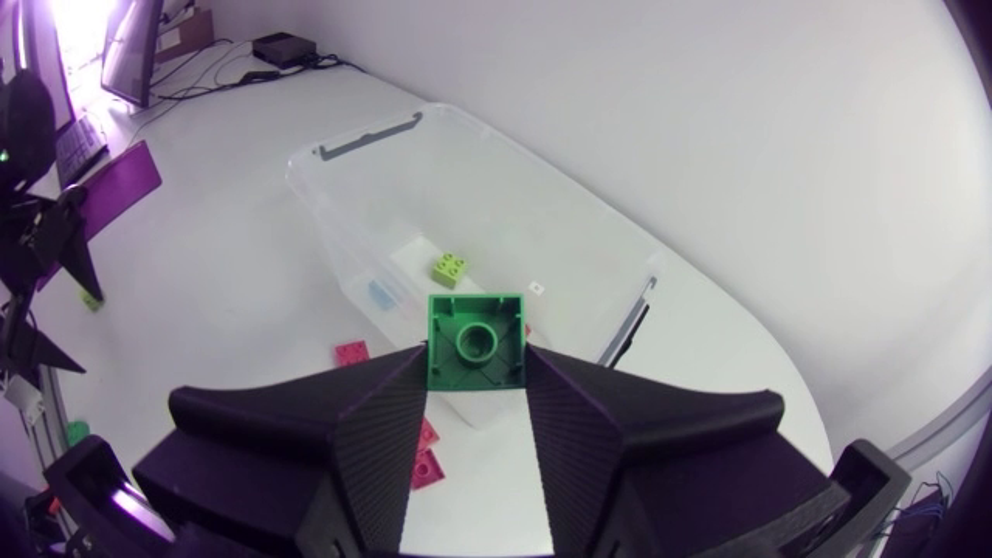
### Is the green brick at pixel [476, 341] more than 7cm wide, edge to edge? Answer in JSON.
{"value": false}

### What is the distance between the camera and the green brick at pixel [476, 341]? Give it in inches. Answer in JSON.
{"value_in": 4.3}

